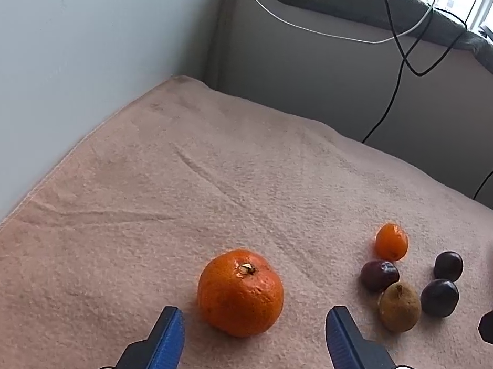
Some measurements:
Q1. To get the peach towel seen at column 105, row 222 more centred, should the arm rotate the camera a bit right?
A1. no

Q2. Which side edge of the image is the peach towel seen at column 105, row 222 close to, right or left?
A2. left

